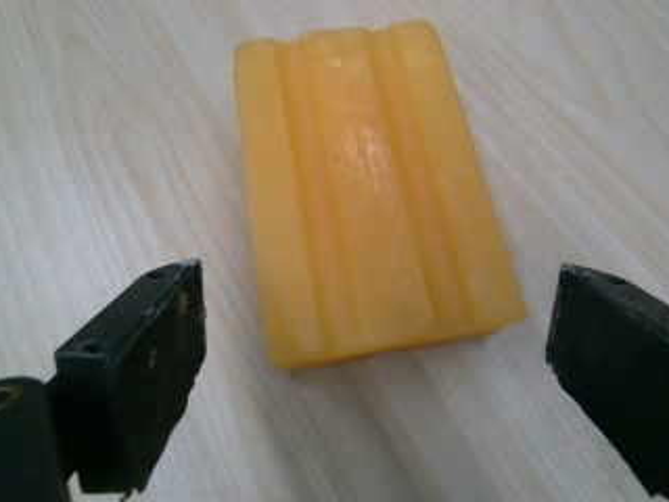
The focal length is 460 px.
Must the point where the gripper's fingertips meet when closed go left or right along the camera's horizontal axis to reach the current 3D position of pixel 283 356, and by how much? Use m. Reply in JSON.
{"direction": "left", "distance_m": 0.022}

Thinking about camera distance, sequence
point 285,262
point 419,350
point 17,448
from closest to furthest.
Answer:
point 17,448 → point 285,262 → point 419,350

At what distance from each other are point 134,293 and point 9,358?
107mm

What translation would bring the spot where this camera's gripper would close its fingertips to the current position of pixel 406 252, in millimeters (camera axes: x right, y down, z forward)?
(13, -6, 20)

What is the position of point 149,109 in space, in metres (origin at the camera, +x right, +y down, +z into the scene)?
(-0.074, -0.056, 0.180)

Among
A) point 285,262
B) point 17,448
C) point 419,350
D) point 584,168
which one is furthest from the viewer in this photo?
point 584,168

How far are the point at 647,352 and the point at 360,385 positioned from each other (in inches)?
3.66

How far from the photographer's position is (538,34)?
19.0 centimetres

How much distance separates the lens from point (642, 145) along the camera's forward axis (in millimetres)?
177

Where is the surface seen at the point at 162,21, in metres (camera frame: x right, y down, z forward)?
(-0.074, -0.099, 0.194)

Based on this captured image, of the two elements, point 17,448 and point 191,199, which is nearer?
point 17,448

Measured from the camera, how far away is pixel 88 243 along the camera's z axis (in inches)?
6.41

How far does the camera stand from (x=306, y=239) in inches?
5.21

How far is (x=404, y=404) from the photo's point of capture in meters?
0.15

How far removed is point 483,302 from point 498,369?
0.04 meters

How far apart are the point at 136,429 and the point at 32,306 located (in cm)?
11.6

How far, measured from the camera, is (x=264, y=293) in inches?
5.04

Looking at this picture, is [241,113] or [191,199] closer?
[241,113]

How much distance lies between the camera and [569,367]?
0.09 metres

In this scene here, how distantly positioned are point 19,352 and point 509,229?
0.17m

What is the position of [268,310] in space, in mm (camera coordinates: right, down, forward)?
(-18, 17, 127)

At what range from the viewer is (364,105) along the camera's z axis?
0.15 meters

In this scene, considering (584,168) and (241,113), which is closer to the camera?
(241,113)

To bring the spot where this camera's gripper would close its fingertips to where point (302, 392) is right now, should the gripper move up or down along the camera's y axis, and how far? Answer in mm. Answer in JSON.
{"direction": "down", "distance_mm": 39}

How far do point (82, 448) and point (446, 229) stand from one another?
105 millimetres

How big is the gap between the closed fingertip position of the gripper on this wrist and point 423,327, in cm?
2.6

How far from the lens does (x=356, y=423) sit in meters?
0.14
